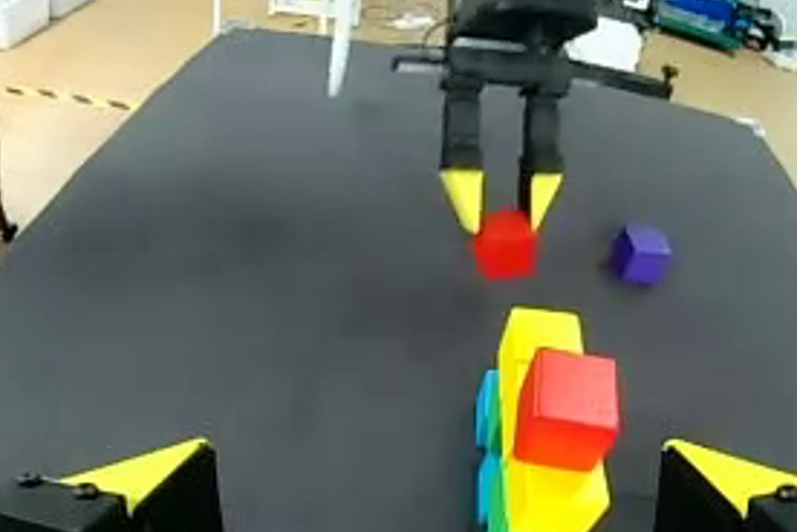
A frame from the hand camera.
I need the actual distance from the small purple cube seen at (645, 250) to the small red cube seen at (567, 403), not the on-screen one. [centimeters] 25.0 cm
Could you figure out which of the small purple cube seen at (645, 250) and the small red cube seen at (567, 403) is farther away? the small purple cube
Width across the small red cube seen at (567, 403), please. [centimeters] 3.2 cm
